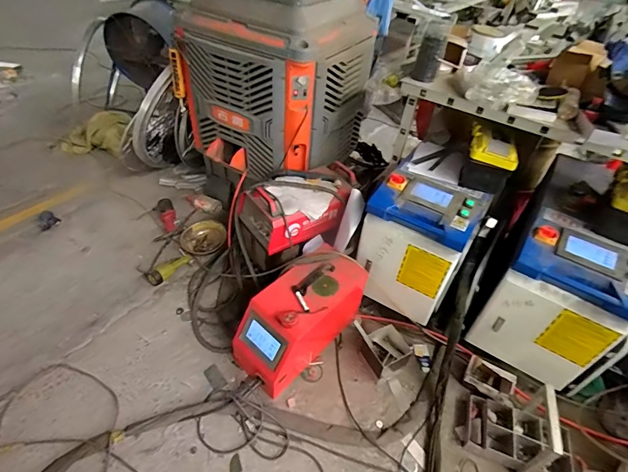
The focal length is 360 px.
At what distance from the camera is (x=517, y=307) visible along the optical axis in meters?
1.423

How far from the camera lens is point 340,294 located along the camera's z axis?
153.6 centimetres

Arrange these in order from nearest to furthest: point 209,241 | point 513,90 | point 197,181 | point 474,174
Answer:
point 513,90, point 474,174, point 209,241, point 197,181

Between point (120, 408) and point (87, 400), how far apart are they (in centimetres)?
14.3

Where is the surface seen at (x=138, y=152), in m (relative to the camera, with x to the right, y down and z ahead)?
(-1.124, -0.537, 2.319)

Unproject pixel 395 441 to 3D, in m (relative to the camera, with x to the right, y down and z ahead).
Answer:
(0.324, 0.816, 1.439)

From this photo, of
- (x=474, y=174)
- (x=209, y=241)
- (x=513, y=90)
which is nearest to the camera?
(x=513, y=90)

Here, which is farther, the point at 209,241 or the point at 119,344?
the point at 209,241

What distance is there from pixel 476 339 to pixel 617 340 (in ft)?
1.613

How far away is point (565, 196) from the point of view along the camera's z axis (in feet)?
4.905

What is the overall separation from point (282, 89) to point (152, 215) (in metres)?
1.217

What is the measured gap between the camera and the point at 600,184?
1626 millimetres

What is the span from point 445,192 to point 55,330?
180.1 cm

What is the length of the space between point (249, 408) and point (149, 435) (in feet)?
1.244

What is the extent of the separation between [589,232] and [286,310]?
3.890 ft

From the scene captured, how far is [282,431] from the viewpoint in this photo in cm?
141.5

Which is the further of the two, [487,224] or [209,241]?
[209,241]

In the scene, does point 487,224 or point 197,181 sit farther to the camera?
point 197,181

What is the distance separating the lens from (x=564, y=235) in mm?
1340

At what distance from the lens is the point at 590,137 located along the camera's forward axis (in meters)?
1.245

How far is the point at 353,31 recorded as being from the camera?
1810mm

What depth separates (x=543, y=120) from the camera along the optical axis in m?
1.312

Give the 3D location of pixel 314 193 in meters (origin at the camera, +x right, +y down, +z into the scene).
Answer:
(0.001, -0.208, 1.756)
